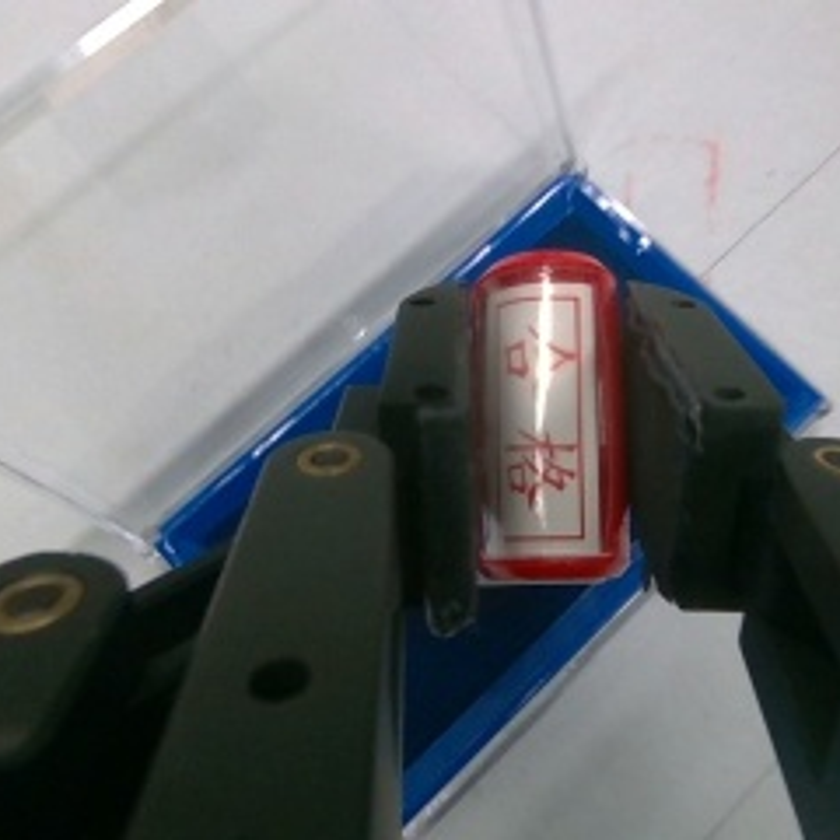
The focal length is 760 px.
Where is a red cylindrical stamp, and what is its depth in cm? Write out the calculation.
Pixel: (547, 306)
Edges: (544, 253), (555, 578)
Span in the image = sqrt((555 - 544)**2 + (578 - 253)**2) = 325 px
Actual span ~ 4.3 cm
Distance from the camera = focal length * actual span / span in the image = 760 * 4.3 / 325 = 10.1 cm
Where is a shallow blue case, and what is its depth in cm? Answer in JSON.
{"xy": [481, 673], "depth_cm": 16.2}
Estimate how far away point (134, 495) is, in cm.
18.6
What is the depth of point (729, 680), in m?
0.175
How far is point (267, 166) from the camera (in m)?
0.206
